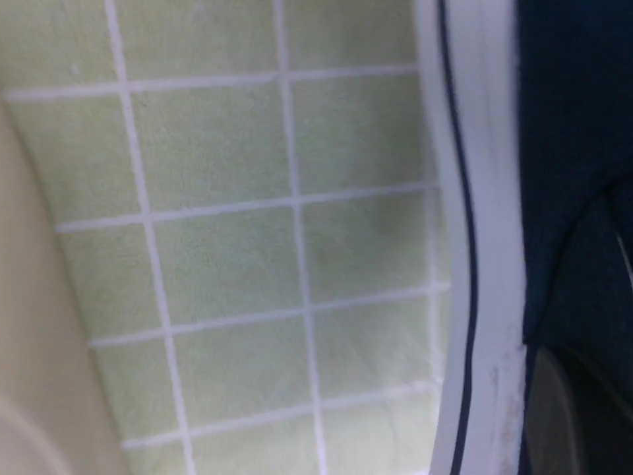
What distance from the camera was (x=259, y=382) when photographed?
0.223 meters

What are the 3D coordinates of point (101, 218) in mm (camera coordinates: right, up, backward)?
(-70, 6, -199)

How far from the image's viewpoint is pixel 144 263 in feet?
0.673

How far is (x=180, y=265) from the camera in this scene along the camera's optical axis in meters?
0.207

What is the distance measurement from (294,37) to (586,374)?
141 millimetres

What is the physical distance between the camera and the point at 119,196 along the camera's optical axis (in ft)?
0.650

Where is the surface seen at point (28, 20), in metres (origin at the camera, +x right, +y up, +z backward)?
(-0.083, 0.063, -0.180)

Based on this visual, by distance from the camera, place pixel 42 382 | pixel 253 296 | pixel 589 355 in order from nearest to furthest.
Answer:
pixel 589 355, pixel 42 382, pixel 253 296

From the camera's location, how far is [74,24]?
0.599 ft

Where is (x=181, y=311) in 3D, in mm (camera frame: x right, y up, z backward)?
(-47, -26, -211)

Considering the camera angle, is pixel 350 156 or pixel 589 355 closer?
pixel 589 355

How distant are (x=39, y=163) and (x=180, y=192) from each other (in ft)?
0.140

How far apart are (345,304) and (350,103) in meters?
0.073

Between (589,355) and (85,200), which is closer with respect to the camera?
(589,355)

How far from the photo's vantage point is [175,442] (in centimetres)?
22.2

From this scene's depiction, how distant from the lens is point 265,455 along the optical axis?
9.04 inches

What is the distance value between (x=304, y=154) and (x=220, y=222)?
0.037 meters

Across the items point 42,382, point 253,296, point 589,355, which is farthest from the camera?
point 253,296

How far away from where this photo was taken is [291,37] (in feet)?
0.640

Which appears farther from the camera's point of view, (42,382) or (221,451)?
(221,451)

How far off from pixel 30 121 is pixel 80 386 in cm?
8.5

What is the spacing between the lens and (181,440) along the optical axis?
222 millimetres

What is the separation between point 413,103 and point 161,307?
0.370 feet
